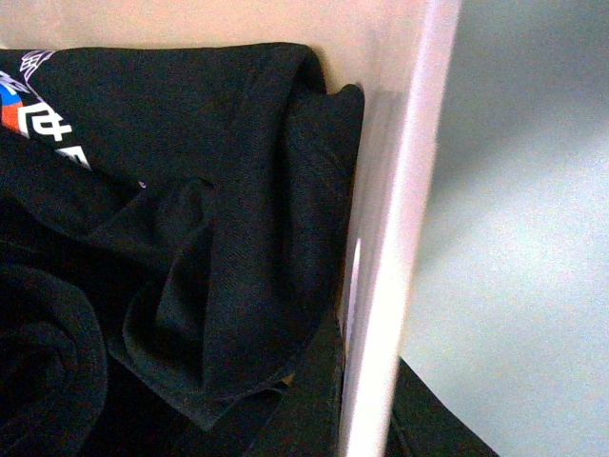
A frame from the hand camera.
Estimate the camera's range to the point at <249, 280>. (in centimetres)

11.0 cm

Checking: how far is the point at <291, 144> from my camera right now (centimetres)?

12.5 cm

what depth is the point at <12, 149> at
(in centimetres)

21.0 cm

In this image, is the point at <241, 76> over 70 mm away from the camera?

yes

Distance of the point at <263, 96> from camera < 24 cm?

yes

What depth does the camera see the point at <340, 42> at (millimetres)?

143 mm

